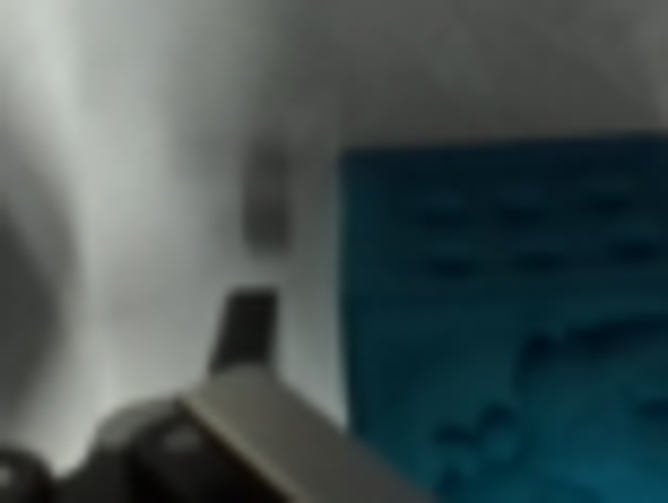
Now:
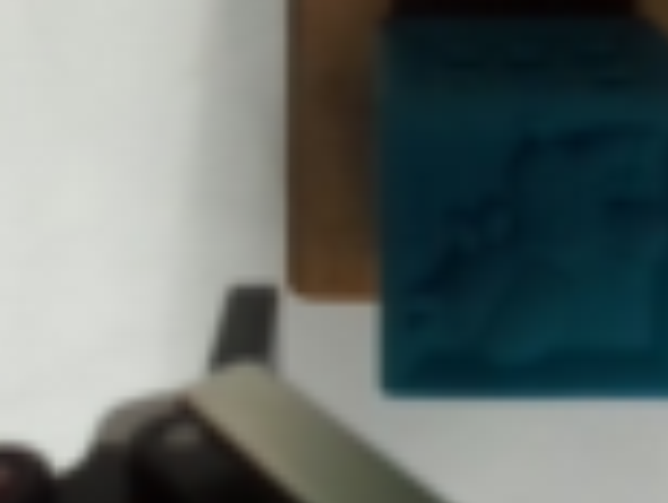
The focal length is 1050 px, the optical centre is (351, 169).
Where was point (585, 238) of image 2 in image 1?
moved
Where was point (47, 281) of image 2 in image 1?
out of view
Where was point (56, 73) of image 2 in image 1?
out of view
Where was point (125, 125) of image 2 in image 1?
out of view
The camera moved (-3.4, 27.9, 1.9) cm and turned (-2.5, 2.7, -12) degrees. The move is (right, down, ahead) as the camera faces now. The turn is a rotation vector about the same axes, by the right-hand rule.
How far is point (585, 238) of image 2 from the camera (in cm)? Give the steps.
In image 1: it moved, so can't triangulate
Estimated depth ≈ 17.3 cm
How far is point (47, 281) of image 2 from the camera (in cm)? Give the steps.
In image 1: out of view, so can't triangulate
Estimated depth ≈ 27.8 cm
